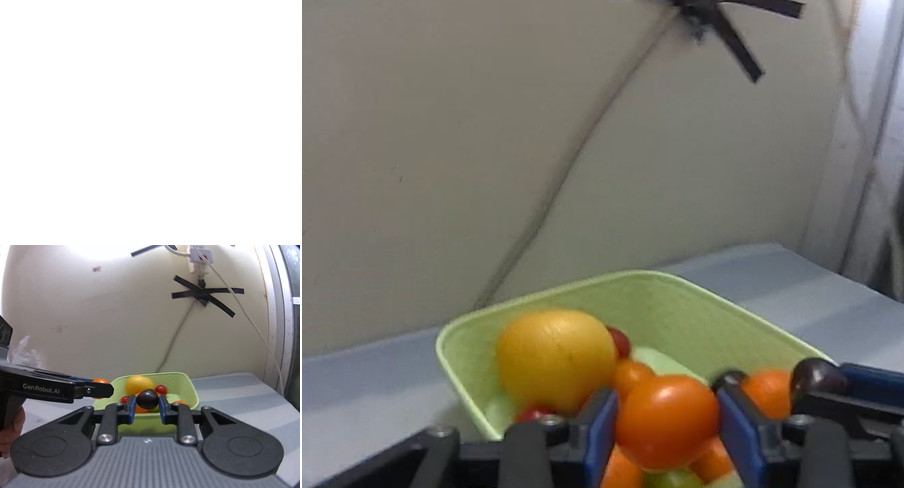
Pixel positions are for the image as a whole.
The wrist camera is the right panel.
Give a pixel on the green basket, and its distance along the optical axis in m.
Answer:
[664, 293], 0.339 m

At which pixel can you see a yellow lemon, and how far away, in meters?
(557, 364), 0.239 meters

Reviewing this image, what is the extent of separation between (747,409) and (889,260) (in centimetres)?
56.4

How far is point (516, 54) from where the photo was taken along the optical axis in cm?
33.4

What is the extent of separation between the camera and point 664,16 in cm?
38.1

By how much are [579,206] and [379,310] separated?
18.0cm

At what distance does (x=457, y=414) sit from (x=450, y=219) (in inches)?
5.65

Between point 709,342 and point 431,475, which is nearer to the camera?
point 431,475

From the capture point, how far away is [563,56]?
35.3cm

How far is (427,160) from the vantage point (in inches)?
12.98

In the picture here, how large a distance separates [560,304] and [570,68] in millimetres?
176

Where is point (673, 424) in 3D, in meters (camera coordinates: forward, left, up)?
(0.209, -0.030, -0.079)

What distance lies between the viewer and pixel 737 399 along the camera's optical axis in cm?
12.9

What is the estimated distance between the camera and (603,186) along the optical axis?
420mm

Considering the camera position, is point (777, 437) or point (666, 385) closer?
point (777, 437)

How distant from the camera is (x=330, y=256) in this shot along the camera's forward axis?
0.314 metres

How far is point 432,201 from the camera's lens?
13.51 inches

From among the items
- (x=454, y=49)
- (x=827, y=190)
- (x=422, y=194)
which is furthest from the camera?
(x=827, y=190)

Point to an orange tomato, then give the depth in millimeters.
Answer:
(666, 418), 210 millimeters

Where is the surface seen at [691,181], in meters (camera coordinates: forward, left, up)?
(0.471, -0.083, 0.060)
